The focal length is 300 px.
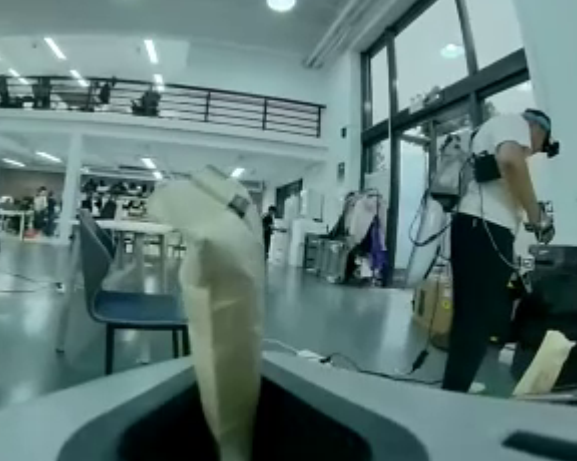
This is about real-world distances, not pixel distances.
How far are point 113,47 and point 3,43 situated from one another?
10.715ft

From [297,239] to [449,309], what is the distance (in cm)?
417.2

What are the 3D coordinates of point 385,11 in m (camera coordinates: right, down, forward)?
(1.728, -3.499, 4.249)

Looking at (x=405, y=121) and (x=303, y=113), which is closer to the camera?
(x=405, y=121)

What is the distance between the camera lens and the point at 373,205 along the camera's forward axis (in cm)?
469.5

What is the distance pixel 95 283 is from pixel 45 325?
1198 millimetres

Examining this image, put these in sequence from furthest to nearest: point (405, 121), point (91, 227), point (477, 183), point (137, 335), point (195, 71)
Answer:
point (195, 71) → point (405, 121) → point (137, 335) → point (477, 183) → point (91, 227)

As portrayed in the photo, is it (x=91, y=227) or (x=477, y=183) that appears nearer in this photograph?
(x=91, y=227)

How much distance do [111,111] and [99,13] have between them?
240.3 centimetres

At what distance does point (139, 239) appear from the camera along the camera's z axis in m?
1.43

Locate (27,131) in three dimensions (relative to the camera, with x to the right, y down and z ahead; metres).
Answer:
(-5.301, -2.023, 4.551)

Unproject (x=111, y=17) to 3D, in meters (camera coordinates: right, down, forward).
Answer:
(-3.769, -4.806, 5.016)

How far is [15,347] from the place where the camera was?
118.6cm

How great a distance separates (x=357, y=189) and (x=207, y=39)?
14.946ft

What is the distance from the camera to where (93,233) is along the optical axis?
93.7 cm

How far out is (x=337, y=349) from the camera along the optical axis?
2.08 meters

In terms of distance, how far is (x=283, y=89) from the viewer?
21.086 ft

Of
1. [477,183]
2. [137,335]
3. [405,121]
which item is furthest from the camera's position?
[405,121]

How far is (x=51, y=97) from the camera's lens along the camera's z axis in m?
4.97

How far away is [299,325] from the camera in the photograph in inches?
99.42

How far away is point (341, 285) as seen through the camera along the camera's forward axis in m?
4.66

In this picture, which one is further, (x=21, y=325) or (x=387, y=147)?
(x=387, y=147)

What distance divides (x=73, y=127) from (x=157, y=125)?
69.61 inches
